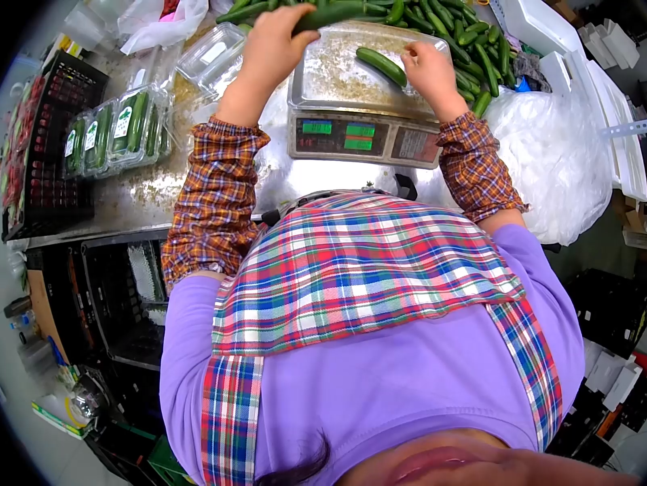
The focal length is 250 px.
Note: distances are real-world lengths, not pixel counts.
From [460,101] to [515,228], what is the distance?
7.99 inches

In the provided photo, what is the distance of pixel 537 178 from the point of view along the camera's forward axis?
1.147ft

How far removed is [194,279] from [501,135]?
589 millimetres

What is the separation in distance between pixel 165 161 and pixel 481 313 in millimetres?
647

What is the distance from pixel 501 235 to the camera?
24.3 cm

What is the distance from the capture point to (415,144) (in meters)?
0.457

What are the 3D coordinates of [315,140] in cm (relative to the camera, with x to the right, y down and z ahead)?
(-1.8, -20.2, 46.0)

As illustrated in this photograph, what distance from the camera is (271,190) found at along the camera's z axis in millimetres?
510

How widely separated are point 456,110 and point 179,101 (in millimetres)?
595

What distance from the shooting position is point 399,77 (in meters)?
0.374

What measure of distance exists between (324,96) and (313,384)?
43.4cm

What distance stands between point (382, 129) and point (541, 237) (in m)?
0.403

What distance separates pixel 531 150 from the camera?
36.3 cm

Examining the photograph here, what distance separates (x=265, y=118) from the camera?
49.1 cm

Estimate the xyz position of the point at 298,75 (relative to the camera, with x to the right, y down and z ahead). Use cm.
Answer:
(-5.2, -30.8, 38.1)

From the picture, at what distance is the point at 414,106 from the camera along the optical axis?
1.317 feet

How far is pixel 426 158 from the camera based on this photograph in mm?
478

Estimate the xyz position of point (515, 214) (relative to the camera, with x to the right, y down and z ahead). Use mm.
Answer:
(275, -42, 276)
